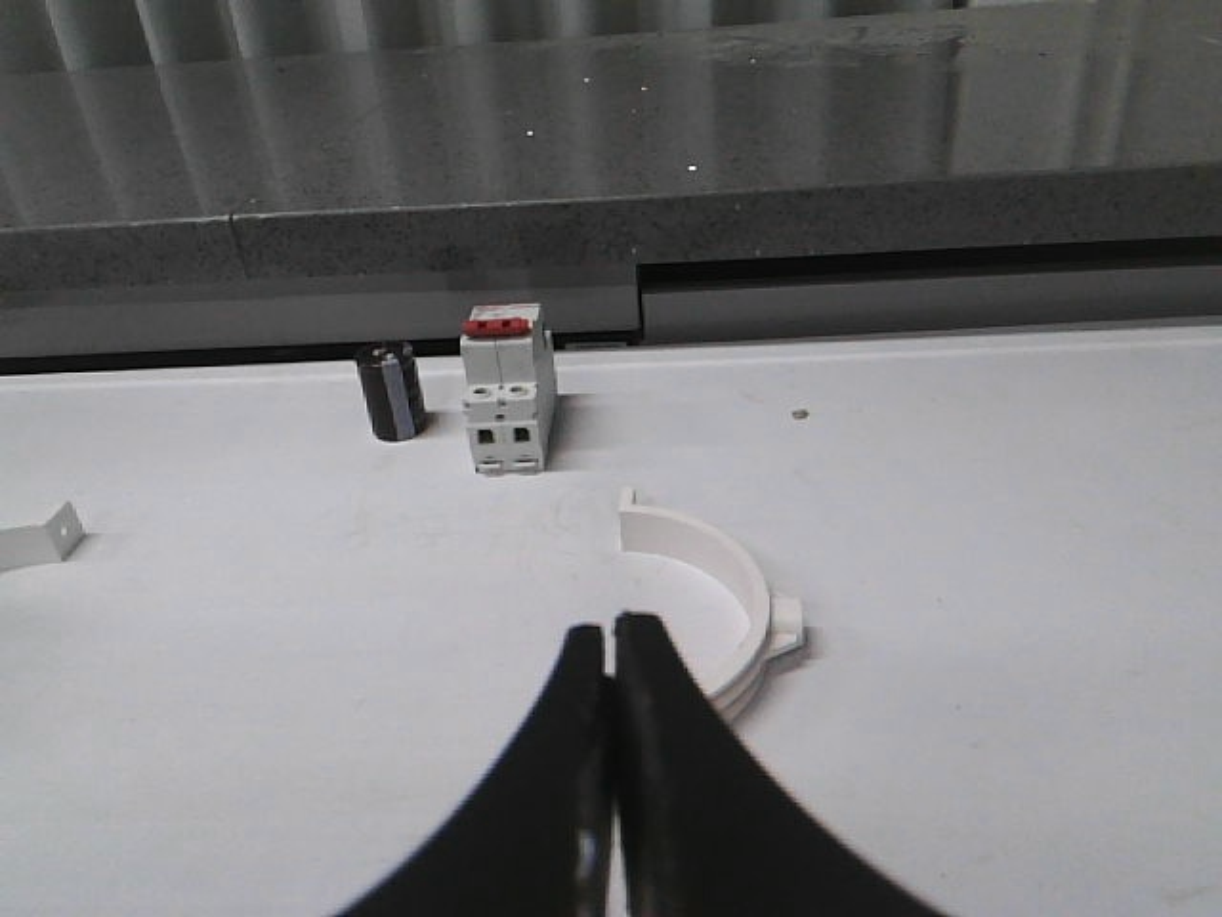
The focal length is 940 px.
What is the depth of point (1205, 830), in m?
0.276
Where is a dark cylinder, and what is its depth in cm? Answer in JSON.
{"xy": [388, 373], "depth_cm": 48.5}
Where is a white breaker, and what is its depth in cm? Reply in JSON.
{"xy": [506, 342], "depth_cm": 44.7}
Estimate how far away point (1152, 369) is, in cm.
50.9
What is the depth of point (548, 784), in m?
0.078
